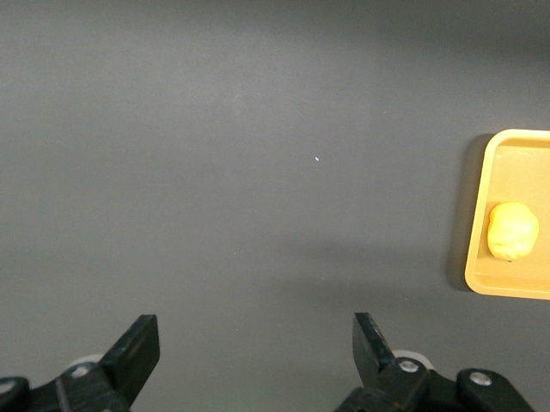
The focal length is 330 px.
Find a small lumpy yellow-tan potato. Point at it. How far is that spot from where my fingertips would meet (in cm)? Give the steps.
Where the fingertips would meet: at (256, 335), depth: about 16.4 cm
Small lumpy yellow-tan potato: at (512, 233), depth: about 49.4 cm
Forward = object depth - fingertip depth = 49.4 - 16.4 = 33.0 cm
Right of the fingertips: about 36.2 cm
Down from the fingertips: about -2.6 cm
Distance = sqrt(forward^2 + right^2 + down^2) = sqrt(33.0^2 + 36.2^2 + (-2.6)^2) = 49.1 cm
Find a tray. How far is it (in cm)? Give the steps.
Position in the image: (516, 160)
Opposite edges: (507, 130), (507, 295)
Size in the image = 295 - 130 = 165 px
True size: about 26.5 cm
Distance from the camera = focal length * true size / size in the image = 330 * 26.5 / 165 = 53.0 cm
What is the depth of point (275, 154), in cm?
55.0
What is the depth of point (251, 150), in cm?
55.1
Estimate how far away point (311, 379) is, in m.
0.614
